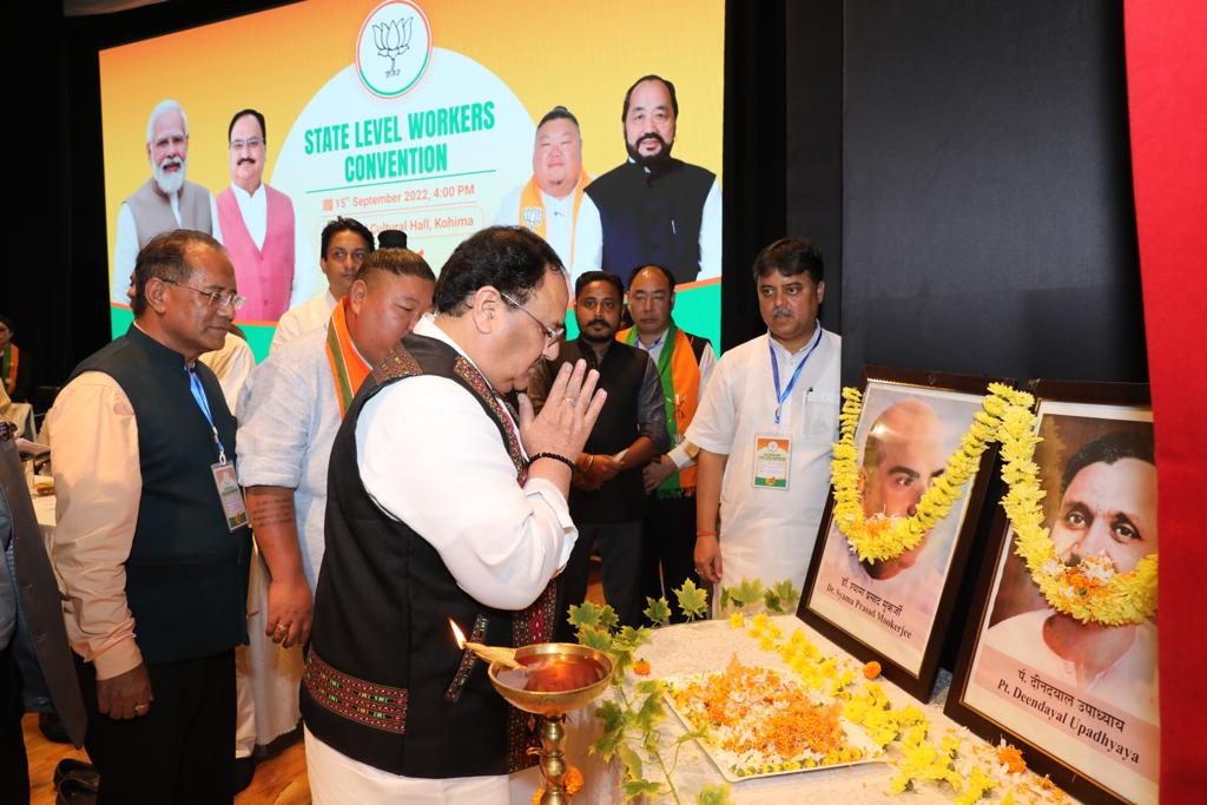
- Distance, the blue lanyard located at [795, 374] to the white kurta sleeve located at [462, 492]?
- 1.47 m.
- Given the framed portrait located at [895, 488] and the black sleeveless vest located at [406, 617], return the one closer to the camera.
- The black sleeveless vest.
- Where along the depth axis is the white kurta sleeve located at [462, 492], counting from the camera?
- 1.38 m.
